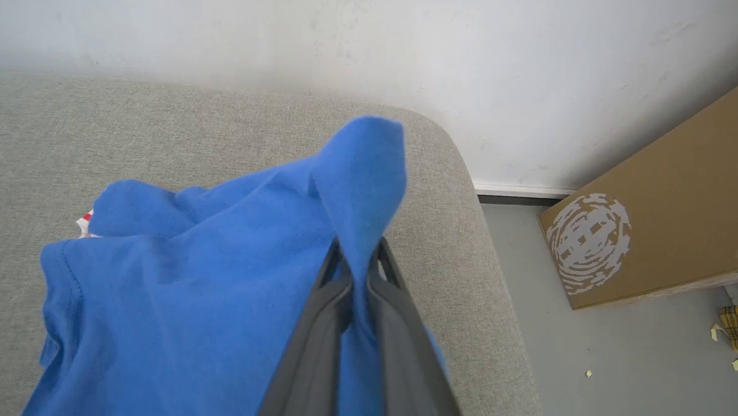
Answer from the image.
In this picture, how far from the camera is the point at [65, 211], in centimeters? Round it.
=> 20 centimeters.
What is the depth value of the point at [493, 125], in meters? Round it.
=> 0.53 meters.
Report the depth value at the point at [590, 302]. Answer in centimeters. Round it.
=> 65 centimeters.
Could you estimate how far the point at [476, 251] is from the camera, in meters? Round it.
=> 0.29 meters.
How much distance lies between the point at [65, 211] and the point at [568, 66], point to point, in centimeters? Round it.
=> 58 centimeters.
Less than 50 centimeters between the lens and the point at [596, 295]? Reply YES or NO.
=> NO.
